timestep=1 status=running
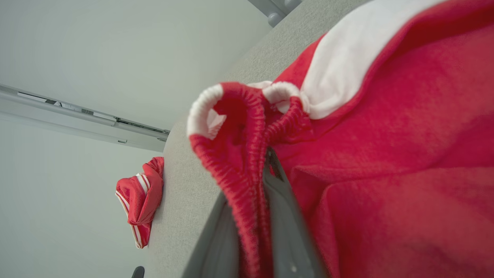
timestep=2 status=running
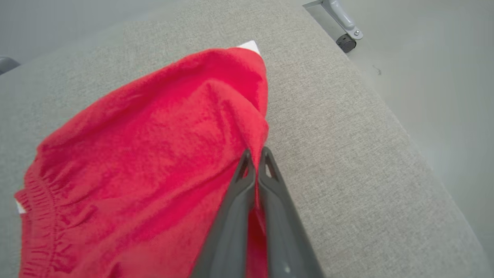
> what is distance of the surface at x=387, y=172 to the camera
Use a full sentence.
The distance between the lens and the surface at x=387, y=172 is 17 cm.
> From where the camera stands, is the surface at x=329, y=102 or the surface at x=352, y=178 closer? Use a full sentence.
Of the surface at x=329, y=102 and the surface at x=352, y=178, the lower depth value goes to the surface at x=352, y=178.
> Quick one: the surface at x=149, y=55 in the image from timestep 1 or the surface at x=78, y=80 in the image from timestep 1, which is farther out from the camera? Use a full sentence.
Depth comparison of the surface at x=78, y=80 in the image from timestep 1 and the surface at x=149, y=55 in the image from timestep 1: the farther is the surface at x=78, y=80 in the image from timestep 1.
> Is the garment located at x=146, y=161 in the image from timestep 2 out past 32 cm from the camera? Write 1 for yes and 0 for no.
0
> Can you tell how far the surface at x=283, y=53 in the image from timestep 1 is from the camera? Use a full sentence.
The scene depth at the surface at x=283, y=53 in the image from timestep 1 is 26 cm.
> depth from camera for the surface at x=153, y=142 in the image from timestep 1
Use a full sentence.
By my estimate, the surface at x=153, y=142 in the image from timestep 1 is 123 cm from the camera.
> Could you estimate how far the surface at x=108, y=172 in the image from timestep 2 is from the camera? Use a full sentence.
From the lens, the surface at x=108, y=172 in the image from timestep 2 is about 17 cm away.
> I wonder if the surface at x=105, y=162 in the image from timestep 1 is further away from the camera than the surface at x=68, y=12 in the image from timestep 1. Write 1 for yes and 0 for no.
1
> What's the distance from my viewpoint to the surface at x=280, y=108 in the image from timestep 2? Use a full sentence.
Measured from the camera, the surface at x=280, y=108 in the image from timestep 2 is 19 cm away.
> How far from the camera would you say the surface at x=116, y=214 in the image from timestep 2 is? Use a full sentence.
The distance from the camera to the surface at x=116, y=214 in the image from timestep 2 comes out to 16 cm.
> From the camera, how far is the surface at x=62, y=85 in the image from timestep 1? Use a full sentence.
The photo places the surface at x=62, y=85 in the image from timestep 1 at a depth of 87 cm.
